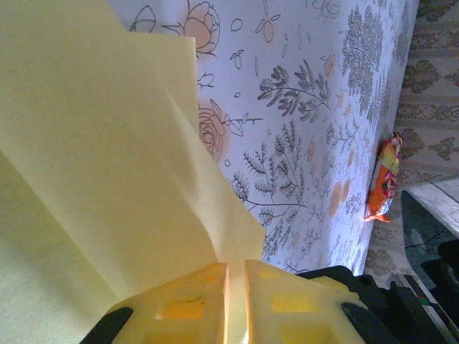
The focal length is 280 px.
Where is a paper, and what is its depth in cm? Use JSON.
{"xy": [96, 135], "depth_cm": 6.9}
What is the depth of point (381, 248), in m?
0.645
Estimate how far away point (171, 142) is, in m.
0.085
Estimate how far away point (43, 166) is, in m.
0.063
